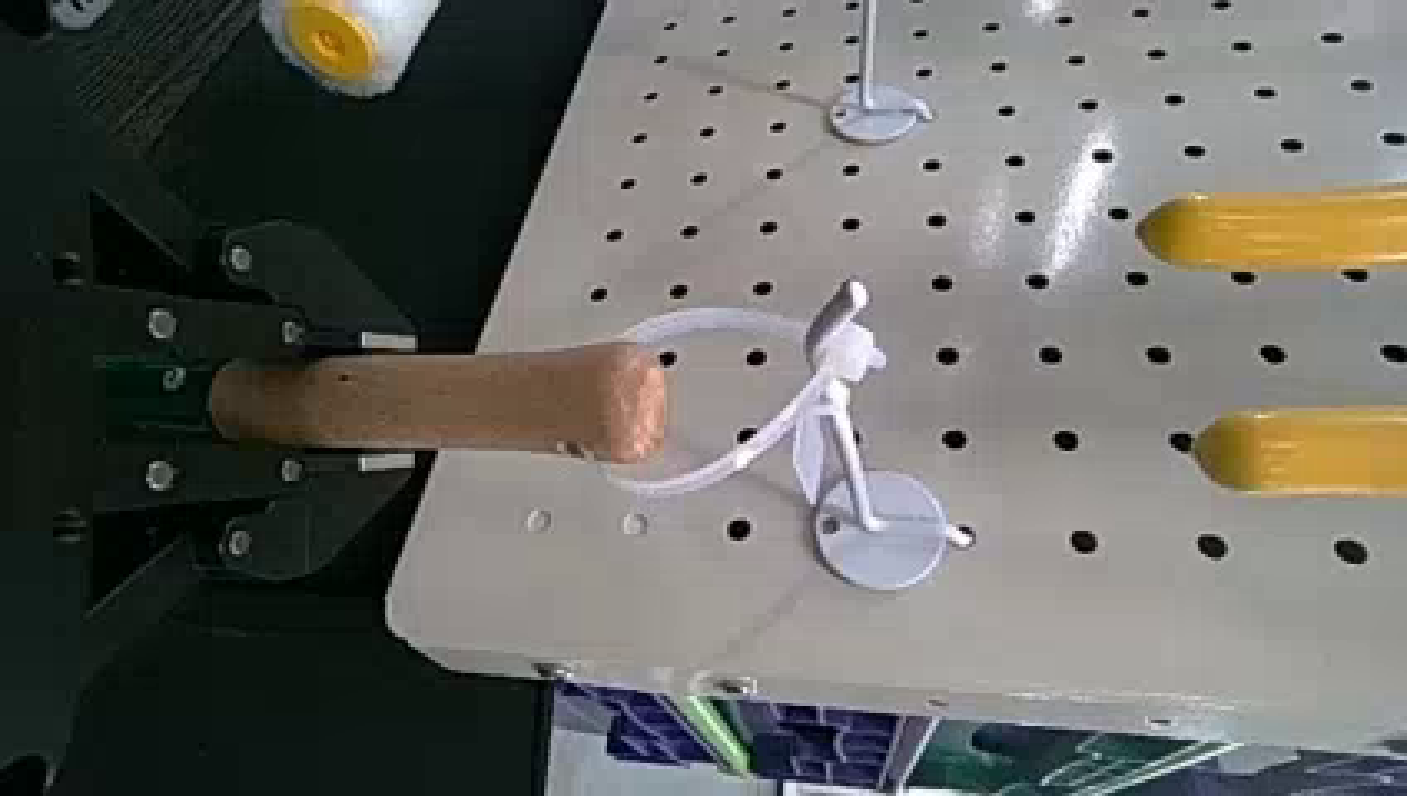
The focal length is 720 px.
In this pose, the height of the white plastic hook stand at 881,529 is 9.8 cm.
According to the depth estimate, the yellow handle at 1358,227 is 10.7 cm from the camera.
